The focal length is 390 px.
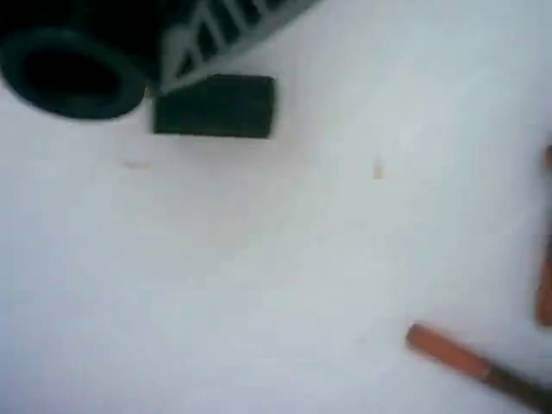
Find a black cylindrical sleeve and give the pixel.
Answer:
(72, 72)

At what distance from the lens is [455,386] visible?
20.4cm

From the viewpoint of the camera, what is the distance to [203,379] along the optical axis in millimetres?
206

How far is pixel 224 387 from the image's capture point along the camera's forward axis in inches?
8.07
